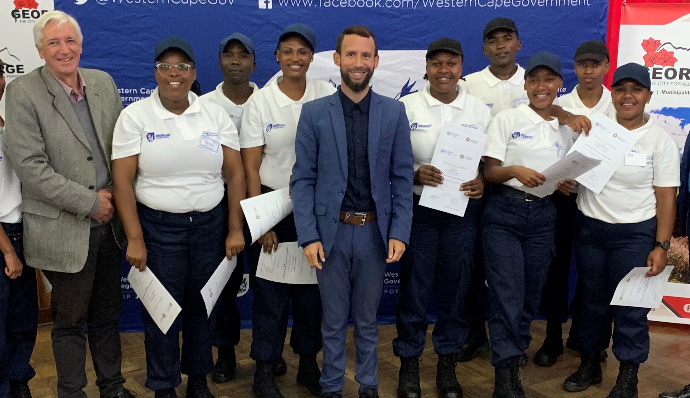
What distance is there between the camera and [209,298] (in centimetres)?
317

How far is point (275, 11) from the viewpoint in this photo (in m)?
4.45

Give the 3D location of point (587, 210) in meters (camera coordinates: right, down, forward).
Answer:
(1.15, 0.05, 3.46)

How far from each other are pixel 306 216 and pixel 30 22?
2454mm

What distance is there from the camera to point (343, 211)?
3.12 meters

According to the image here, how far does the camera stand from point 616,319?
3.51m

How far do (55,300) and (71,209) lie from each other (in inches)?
17.2

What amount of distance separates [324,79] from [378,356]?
1746 mm

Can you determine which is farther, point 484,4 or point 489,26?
point 484,4

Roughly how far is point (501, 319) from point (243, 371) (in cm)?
142

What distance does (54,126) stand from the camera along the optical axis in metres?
2.85

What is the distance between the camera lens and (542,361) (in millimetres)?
4023

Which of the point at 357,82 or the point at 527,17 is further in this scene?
the point at 527,17

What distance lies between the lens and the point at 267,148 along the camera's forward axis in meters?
3.40

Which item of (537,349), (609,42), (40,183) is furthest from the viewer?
(609,42)

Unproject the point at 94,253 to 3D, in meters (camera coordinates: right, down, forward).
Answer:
(-1.06, 0.23, 3.00)

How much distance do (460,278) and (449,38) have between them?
1449 millimetres

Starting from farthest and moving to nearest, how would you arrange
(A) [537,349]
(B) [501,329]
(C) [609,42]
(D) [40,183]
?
1. (C) [609,42]
2. (A) [537,349]
3. (B) [501,329]
4. (D) [40,183]

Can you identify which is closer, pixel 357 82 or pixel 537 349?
pixel 357 82

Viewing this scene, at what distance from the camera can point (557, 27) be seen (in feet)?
15.6

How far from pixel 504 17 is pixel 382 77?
2.76 ft

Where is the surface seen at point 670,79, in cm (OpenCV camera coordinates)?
(207, -76, 470)

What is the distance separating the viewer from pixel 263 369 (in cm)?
348
